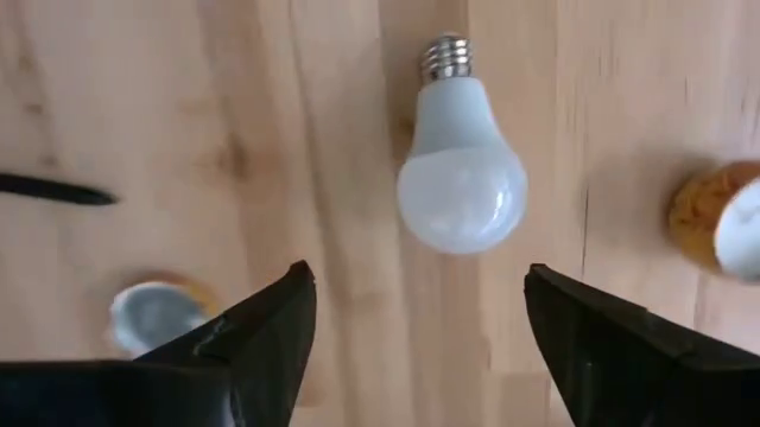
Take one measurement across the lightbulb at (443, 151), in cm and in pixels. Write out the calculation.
Physical size ≈ 4.3 cm
Opposite edges: (402, 169), (498, 128)
Size in the image = sqrt((498 - 402)^2 + (169 - 128)^2) = 104 px
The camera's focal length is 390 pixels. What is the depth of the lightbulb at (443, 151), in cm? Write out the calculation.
Depth = focal length * physical size / size in the image = 390 * 4.3 / 104 = 16.1 cm
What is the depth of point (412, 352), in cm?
23.3
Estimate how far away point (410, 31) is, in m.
0.19
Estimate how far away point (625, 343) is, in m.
0.07
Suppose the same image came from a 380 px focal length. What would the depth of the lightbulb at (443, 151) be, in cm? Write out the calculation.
Depth = focal length * physical size / size in the image = 380 * 4.3 / 104 = 15.7 cm
